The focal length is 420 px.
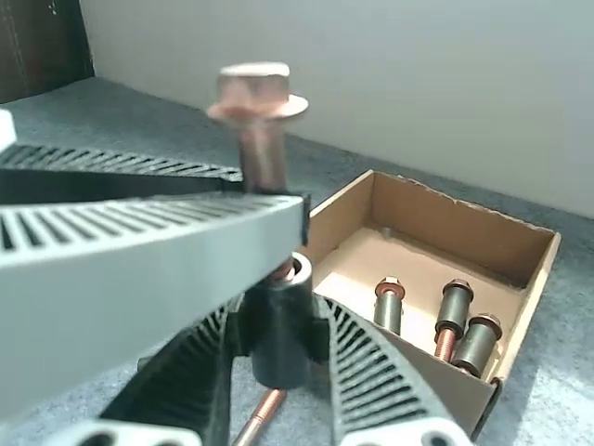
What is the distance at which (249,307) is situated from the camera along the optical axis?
108mm

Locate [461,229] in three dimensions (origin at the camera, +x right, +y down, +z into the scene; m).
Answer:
(0.122, 0.005, 0.332)

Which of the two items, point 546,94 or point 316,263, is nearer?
point 316,263

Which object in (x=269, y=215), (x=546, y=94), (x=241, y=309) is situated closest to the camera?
(x=269, y=215)

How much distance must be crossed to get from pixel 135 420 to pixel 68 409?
0.620ft

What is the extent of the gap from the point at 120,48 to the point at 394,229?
529 mm

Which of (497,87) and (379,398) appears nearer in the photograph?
(379,398)

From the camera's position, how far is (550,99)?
0.38m

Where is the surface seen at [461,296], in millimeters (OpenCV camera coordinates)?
(103, 49, 282)

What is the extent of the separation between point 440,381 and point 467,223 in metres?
0.16

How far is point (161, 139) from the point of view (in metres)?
0.52

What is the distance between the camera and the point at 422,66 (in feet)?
1.38

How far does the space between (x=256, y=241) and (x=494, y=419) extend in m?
0.21

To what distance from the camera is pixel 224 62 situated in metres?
0.55

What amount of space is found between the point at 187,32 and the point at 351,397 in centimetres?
57.9

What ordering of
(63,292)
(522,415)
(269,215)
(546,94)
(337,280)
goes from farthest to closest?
1. (546,94)
2. (337,280)
3. (522,415)
4. (269,215)
5. (63,292)

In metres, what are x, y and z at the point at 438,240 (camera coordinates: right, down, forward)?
(0.108, 0.014, 0.347)

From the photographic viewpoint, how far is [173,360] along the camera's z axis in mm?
90

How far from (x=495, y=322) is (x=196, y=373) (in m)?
0.22

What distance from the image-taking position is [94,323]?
5.5 centimetres

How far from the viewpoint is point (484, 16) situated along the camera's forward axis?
1.213 ft

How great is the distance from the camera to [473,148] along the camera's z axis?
43.3cm

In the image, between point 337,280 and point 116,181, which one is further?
point 337,280
